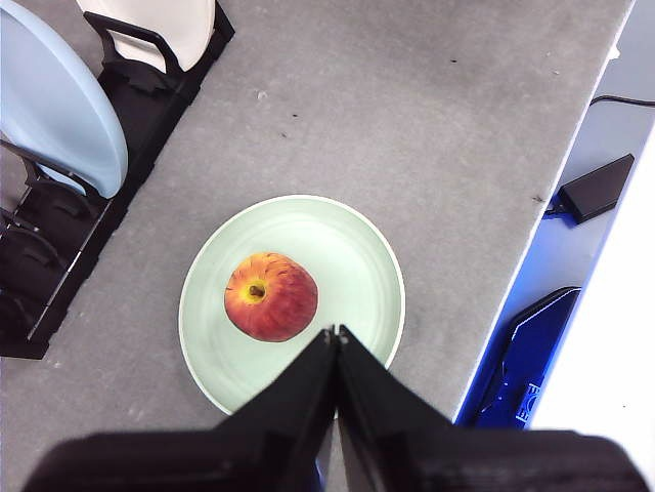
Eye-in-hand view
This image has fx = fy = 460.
position of the apple wrt camera, x right, y up, z backward, units millimeters?
=> (-49, -35, -355)
